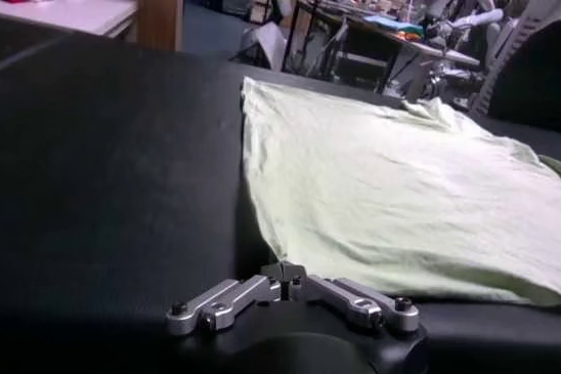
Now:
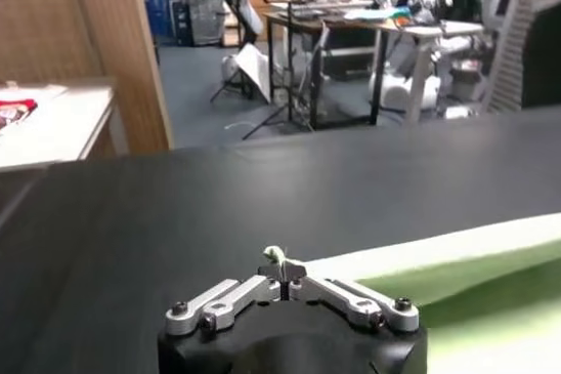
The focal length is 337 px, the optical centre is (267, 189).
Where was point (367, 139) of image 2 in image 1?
[335, 91]
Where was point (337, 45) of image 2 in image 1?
[354, 51]
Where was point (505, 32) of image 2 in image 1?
[494, 70]
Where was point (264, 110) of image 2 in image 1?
hidden
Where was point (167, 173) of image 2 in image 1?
[170, 63]
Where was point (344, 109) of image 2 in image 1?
hidden
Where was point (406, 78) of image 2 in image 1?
[404, 93]
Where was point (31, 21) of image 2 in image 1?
out of view
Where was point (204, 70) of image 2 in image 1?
[223, 36]
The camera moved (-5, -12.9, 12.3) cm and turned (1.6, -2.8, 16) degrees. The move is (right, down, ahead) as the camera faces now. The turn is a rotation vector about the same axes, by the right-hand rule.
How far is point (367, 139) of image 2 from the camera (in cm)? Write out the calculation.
Match in image 1: (335, 91)
Lens distortion: small
Corrected for the turn = (335, 91) rotated by (-1.6, 2.8, -16) degrees = (323, 83)
Disparity in y = 83 - 139 = -56 px
Pixels from centre = 83 - 189 = -106 px
Depth = (focal length * move down - pixels from centre * move ahead) / disparity = (337 * (-12.9) - (-106) * 12.3) / (-56) = (-4347.3 - (-1303.8)) / (-56) = -3043.5 / (-56) = 54.3 cm
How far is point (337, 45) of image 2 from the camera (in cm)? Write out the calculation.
Match in image 1: (354, 51)
Lens distortion: small
Corrected for the turn = (354, 51) rotated by (-1.6, 2.8, -16) degrees = (330, 40)
Disparity in x = 330 - 337 = -7 px, too small to triangulate
Depth ~ 372.6 cm
